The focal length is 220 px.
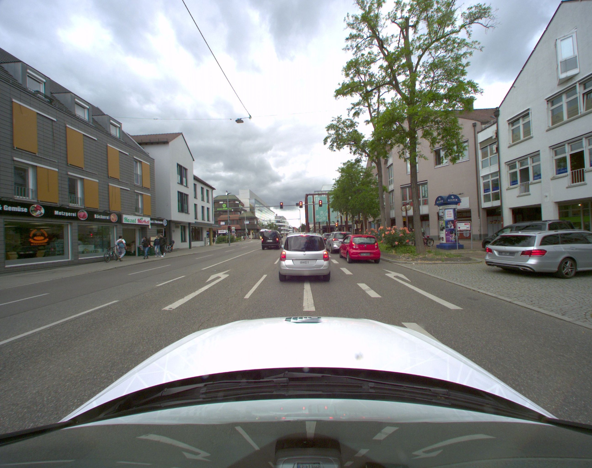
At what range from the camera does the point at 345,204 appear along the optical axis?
2503 cm

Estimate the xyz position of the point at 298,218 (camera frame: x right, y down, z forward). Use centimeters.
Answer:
(-56, -404, 6548)

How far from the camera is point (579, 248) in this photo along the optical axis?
23.1ft

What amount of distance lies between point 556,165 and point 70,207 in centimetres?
3204

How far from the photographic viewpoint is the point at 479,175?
901 inches

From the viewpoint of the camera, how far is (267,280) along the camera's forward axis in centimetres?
740

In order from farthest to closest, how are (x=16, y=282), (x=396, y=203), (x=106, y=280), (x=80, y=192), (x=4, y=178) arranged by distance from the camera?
(x=396, y=203) → (x=80, y=192) → (x=4, y=178) → (x=16, y=282) → (x=106, y=280)

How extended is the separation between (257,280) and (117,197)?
15.9 metres

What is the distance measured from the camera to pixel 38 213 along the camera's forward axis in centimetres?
1147

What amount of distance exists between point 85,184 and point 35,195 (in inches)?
108

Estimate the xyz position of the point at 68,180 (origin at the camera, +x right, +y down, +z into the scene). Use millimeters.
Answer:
(-13719, -3064, 13095)

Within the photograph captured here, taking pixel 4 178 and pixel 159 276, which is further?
pixel 4 178

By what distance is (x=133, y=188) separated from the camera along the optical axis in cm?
1828

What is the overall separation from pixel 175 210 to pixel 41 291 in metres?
18.9

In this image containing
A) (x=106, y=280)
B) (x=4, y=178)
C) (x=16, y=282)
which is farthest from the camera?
(x=4, y=178)

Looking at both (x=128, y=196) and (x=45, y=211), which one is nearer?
(x=45, y=211)

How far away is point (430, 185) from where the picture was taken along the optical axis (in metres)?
26.4

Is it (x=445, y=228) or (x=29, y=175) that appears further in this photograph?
(x=445, y=228)

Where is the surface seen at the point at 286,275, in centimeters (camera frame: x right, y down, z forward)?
(-48, 144, 761)

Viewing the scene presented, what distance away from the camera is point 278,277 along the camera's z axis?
755cm

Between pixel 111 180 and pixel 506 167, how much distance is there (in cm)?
3138

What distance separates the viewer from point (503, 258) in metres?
7.67

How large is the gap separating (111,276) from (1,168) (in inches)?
304
